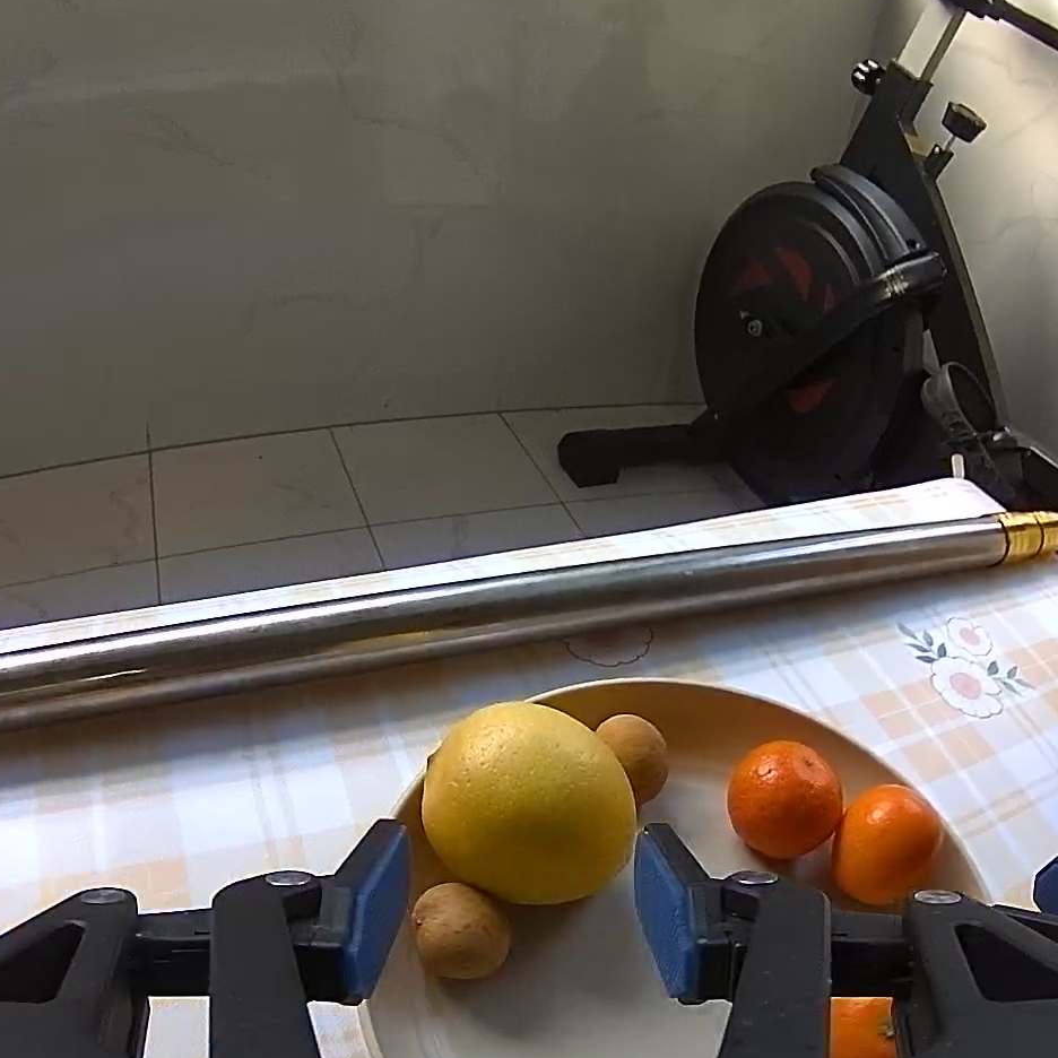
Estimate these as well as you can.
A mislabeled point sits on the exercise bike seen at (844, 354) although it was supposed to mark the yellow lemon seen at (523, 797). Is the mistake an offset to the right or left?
Right.
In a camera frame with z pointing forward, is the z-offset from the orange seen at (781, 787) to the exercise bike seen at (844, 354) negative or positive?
Positive.
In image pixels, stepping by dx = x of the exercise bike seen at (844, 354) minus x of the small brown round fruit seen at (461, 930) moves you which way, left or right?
Right.
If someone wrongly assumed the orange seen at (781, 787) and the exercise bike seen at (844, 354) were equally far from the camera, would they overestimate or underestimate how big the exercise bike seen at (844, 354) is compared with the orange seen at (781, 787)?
Underestimate.
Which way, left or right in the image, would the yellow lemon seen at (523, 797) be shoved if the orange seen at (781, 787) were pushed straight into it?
Left.
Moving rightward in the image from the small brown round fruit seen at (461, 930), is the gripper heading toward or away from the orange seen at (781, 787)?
Toward.
